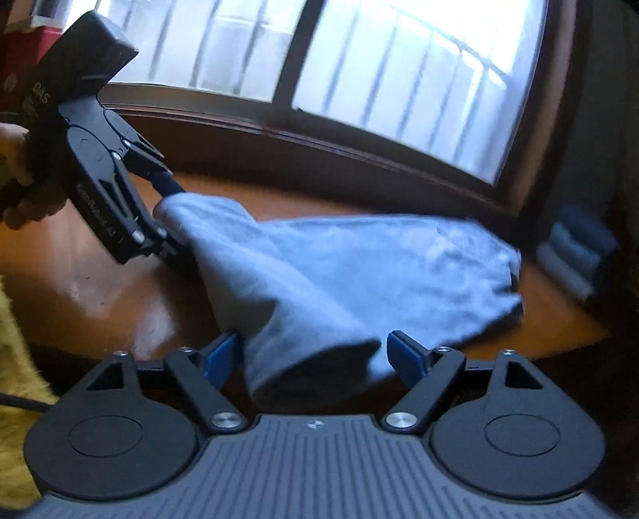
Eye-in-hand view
depth separation the surface at x=84, y=139 to the surface at x=293, y=114	41.0 cm
the surface at x=96, y=195 distance from lens	12.1 cm
range to the surface at x=498, y=74	60.8 cm
nearer the camera, the surface at x=321, y=129 or the surface at x=397, y=114	the surface at x=321, y=129
distance the surface at x=498, y=74 to the surface at x=96, y=195	94.0 cm
the surface at x=120, y=357 distance to camera	7.5 cm
